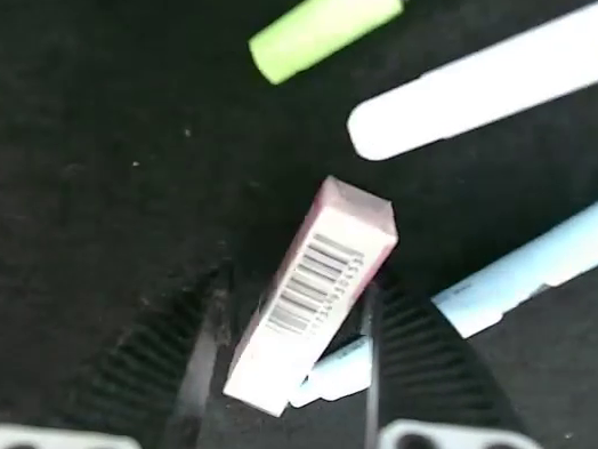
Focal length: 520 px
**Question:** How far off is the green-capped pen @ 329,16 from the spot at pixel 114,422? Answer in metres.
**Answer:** 0.077

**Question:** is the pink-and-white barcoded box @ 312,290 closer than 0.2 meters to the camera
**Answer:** Yes

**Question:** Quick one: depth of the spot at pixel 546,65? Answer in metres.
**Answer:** 0.094

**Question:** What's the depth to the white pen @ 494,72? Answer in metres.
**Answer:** 0.095

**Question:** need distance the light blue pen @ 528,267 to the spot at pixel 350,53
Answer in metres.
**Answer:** 0.063

